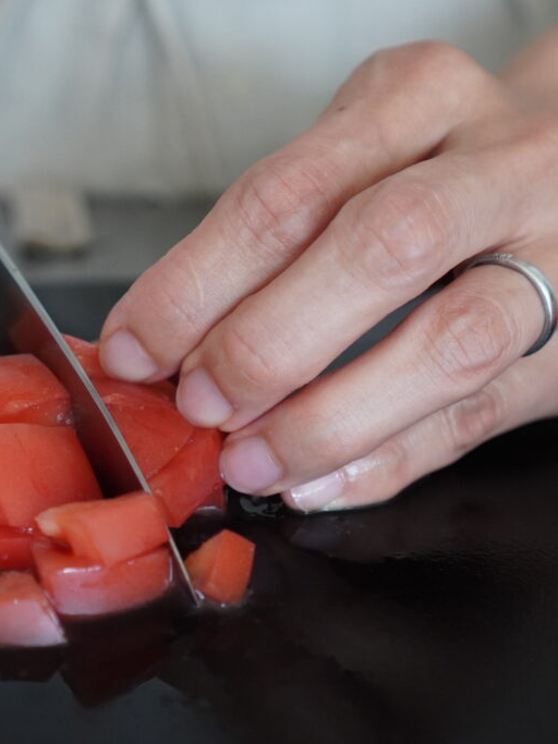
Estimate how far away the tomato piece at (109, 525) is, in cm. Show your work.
Edges: (38, 534), (164, 514)
True span ≈ 2.1 cm
Span in pixels = √((164 − 38)² + (534 − 514)²) = 128 px
Focal length ≈ 1970 px
Depth = focal length × true span / span in pixels = 1970 × 2.1 / 128 = 32.3 cm
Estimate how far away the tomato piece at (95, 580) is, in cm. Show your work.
Edges: (35, 571), (174, 579)
True span ≈ 2.2 cm
Span in pixels = √((174 − 35)² + (579 − 571)²) = 139 px
Depth = focal length × true span / span in pixels = 1970 × 2.2 / 139 = 31.2 cm
